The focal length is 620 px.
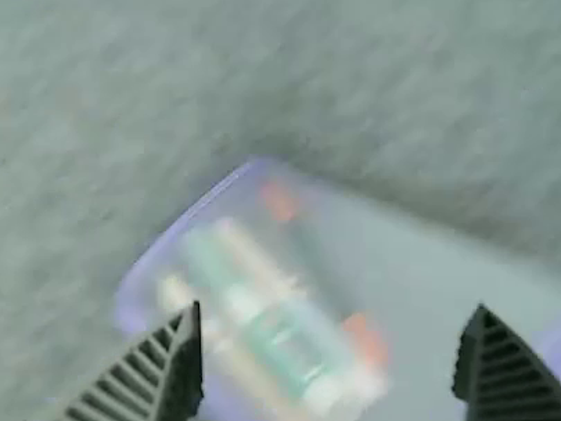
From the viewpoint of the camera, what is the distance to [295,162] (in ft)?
1.263

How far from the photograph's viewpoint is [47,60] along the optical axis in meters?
0.383

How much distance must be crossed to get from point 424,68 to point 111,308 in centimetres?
25.6

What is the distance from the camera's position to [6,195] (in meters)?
0.348

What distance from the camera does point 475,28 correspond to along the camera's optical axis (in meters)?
0.446

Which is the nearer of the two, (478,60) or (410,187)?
(410,187)

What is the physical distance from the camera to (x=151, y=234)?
0.354 m

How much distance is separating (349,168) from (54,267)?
18.4 cm

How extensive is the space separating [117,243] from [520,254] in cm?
24.0

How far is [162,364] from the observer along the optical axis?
98mm

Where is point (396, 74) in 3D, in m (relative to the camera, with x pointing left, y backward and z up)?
(-0.077, -0.421, 0.090)

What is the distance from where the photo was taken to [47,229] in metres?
0.345

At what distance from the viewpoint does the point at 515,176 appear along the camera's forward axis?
407mm

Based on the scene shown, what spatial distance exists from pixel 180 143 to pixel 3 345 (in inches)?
5.92

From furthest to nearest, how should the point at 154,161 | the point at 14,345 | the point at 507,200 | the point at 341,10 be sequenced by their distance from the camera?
the point at 341,10 > the point at 507,200 > the point at 154,161 > the point at 14,345

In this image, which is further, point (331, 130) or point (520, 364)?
point (331, 130)

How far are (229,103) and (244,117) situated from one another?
13 mm

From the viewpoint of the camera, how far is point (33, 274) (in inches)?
13.18

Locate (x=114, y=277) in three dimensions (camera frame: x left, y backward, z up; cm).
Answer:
(9.2, -34.1, -3.7)

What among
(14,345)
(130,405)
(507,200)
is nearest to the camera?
(130,405)

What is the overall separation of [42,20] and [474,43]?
0.944 ft

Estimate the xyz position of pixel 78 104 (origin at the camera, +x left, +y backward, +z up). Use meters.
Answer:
(0.122, -0.375, 0.064)

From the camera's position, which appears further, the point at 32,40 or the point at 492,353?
the point at 32,40
